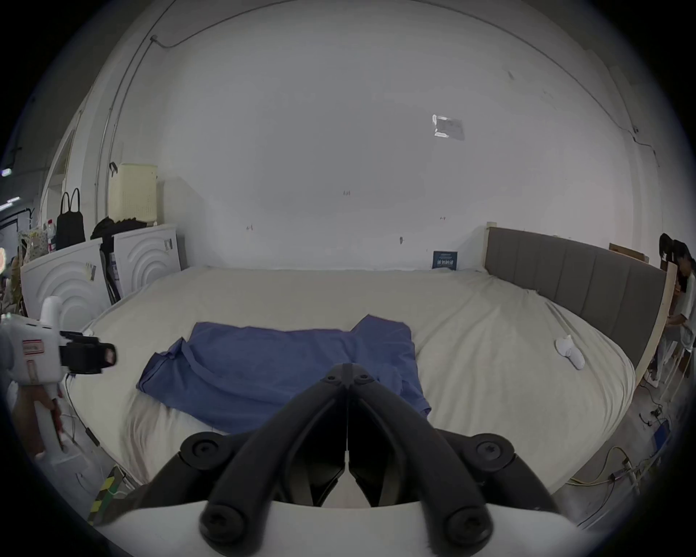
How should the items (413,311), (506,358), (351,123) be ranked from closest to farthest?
(506,358)
(413,311)
(351,123)

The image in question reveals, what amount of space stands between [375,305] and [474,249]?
3.257 ft

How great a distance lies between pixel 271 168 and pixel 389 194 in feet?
2.519

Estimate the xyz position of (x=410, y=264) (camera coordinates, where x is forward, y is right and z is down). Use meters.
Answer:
(1.294, 0.403, -0.092)

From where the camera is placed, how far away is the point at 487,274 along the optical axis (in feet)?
3.509

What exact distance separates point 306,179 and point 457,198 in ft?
3.207

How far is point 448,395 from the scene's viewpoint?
12.68 inches

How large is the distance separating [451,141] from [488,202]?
48.6 centimetres

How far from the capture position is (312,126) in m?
1.058

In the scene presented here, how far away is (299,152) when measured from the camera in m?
1.110

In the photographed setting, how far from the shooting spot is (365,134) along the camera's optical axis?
1.071 m

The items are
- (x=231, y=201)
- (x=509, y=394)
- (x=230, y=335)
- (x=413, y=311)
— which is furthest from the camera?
(x=231, y=201)

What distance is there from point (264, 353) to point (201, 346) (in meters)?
0.179

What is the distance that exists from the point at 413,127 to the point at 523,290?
1142 mm

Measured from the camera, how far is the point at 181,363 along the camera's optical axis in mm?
343

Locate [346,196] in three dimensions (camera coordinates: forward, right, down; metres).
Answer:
(1.187, -0.014, -0.502)

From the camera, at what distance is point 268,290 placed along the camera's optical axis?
2.723ft

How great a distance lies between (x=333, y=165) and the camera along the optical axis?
1135 mm

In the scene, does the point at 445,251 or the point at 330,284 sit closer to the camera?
the point at 330,284

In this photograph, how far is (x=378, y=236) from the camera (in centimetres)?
125.0

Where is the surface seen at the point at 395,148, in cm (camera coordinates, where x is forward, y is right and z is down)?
(109.1, 29.1, -80.8)

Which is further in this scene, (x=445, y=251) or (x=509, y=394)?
(x=445, y=251)

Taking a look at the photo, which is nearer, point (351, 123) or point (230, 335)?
point (230, 335)
